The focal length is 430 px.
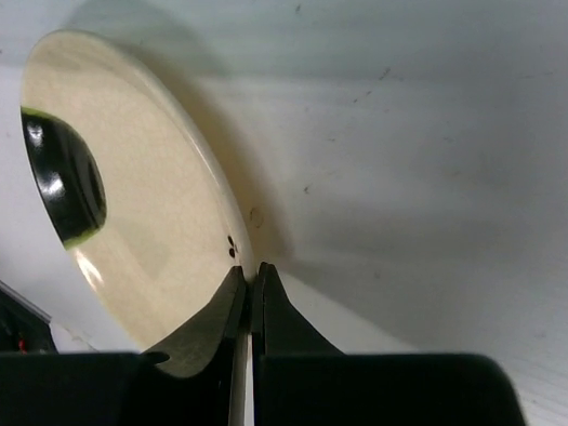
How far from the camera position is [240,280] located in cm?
12.4

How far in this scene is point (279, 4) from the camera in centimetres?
11.3

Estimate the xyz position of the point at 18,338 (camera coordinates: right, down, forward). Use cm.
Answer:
(-26.8, 12.7, 41.8)

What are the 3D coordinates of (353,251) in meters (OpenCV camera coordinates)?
(0.021, 0.012, 0.132)

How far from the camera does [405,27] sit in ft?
0.32

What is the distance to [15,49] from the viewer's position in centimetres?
20.3

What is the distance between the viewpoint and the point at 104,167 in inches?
7.56

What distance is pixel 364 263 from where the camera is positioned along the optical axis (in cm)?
13.1

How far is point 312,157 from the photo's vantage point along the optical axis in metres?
0.13

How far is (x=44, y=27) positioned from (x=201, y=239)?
0.12 meters

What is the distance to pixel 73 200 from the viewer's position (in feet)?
0.70

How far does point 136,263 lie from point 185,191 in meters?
0.07

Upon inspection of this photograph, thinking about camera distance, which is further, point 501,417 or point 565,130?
point 565,130

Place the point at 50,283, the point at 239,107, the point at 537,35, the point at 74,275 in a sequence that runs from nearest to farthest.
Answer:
the point at 537,35
the point at 239,107
the point at 74,275
the point at 50,283

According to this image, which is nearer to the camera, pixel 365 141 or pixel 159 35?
pixel 365 141

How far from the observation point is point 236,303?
105mm

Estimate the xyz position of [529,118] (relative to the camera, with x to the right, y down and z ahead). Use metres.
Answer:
(0.051, -0.020, 0.090)

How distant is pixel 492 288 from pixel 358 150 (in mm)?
50

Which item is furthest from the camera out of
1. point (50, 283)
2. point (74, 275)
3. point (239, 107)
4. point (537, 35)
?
point (50, 283)

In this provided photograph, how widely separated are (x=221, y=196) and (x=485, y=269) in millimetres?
80

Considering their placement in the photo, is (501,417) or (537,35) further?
(537,35)

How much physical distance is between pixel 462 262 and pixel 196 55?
101 millimetres

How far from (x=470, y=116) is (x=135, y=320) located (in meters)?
0.19
